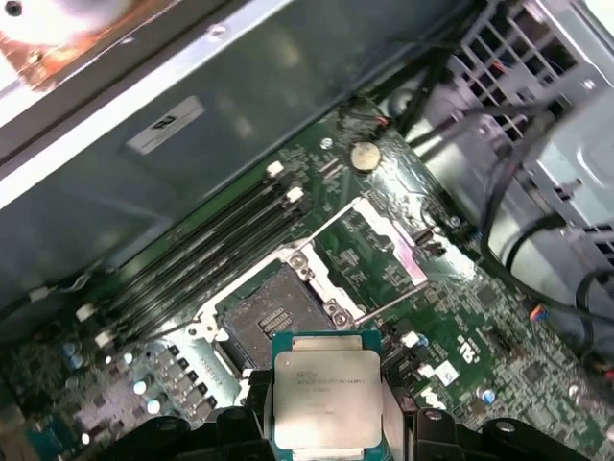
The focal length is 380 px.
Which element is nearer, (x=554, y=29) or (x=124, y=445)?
(x=124, y=445)

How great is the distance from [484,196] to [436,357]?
0.12m

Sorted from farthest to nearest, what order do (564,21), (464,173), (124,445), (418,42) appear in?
(464,173) → (418,42) → (564,21) → (124,445)

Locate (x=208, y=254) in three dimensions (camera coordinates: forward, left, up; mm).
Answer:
(251, 63, -13)

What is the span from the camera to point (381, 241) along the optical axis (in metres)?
0.25

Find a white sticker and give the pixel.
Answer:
(164, 124)

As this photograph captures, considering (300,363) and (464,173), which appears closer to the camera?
(300,363)

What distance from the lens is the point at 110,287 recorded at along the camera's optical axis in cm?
24.8

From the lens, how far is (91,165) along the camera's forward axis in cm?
13.4

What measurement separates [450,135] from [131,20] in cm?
24.8

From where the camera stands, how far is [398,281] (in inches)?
9.92

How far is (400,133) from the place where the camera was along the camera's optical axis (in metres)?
0.27

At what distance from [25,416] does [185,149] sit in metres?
0.19

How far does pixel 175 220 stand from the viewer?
249 mm

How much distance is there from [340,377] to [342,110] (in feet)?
0.59

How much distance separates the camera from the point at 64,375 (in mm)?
245

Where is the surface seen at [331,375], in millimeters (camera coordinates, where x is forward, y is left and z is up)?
(151, -10, -56)

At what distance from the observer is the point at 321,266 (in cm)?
24.9

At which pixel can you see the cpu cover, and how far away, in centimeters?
(399,252), 25.2 centimeters
